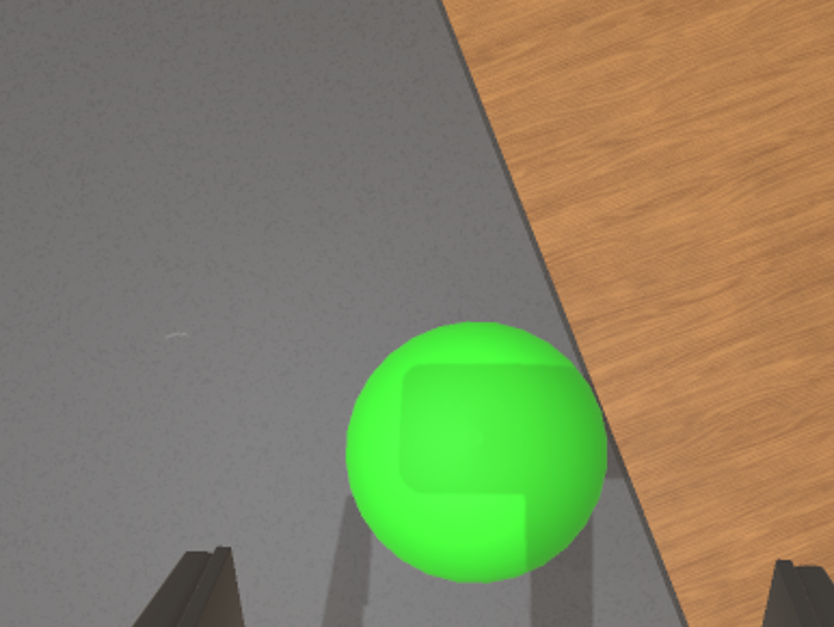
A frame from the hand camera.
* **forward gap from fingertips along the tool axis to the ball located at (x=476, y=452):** 4.4 cm
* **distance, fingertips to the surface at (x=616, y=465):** 10.3 cm
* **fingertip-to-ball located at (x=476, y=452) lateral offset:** 0.5 cm to the left
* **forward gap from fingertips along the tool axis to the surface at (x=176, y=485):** 8.4 cm
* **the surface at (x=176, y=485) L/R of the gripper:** left
